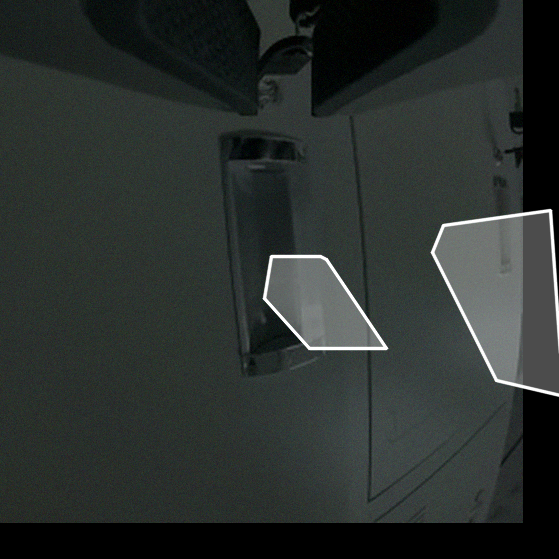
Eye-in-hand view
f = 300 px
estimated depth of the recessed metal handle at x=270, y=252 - 5.6 inches.
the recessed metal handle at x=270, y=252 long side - 4.6 inches.
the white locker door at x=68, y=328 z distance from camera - 3.9 inches.
